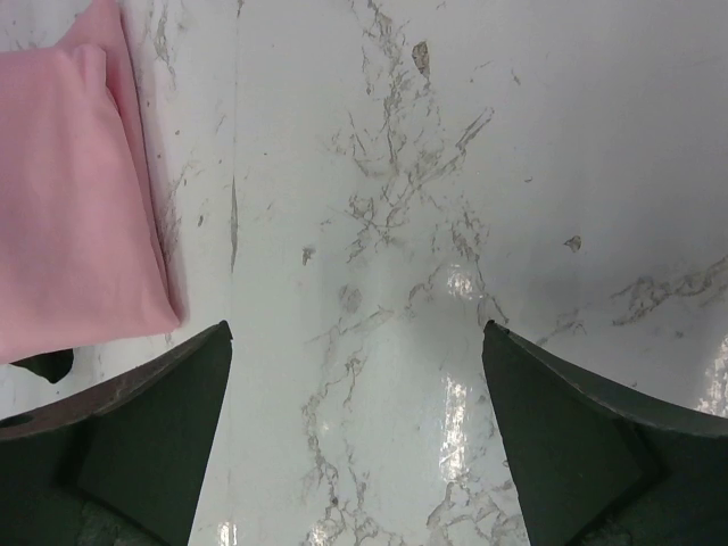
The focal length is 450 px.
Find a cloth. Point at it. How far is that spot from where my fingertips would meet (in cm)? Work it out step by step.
Where the fingertips would meet: at (356, 336), depth ≈ 14.9 cm
Cloth: at (82, 266), depth ≈ 26.7 cm
Forward = object depth - fingertip depth = 26.7 - 14.9 = 11.8 cm
Right of the fingertips ≈ -16.7 cm
Down from the fingertips ≈ -2.5 cm
Total distance = √(forward² + right² + down²) = √(11.8² + (-16.7)² + (-2.5)²) = 20.6 cm
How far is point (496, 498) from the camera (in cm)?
17.0
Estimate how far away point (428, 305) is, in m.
0.183
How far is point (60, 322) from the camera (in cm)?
26.6
